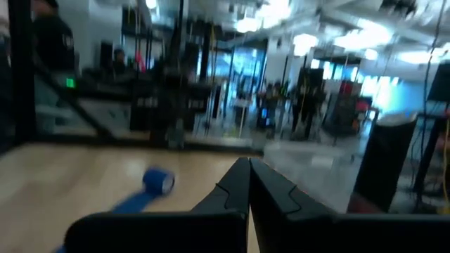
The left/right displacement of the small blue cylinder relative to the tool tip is 0.15 m to the left.
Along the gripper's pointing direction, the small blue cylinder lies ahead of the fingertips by 0.29 m.
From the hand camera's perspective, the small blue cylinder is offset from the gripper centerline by 0.20 m down.
